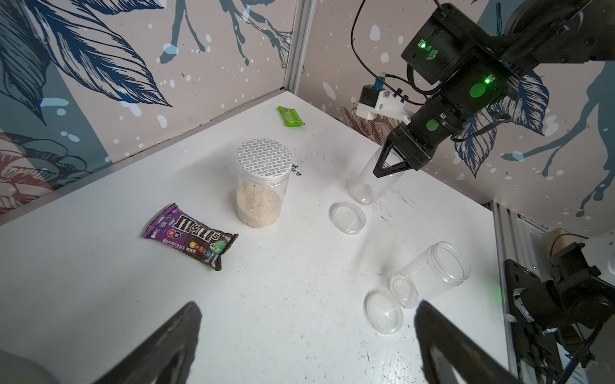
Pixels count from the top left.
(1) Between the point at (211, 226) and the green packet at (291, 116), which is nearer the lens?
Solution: point at (211, 226)
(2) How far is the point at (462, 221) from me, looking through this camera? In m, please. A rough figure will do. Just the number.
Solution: 0.53
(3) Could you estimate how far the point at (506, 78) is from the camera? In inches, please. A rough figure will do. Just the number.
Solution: 10
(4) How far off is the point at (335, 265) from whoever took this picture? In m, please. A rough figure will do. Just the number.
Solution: 0.37
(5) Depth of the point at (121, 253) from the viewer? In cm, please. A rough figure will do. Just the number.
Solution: 30
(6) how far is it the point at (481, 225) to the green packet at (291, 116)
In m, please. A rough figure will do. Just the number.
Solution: 0.57
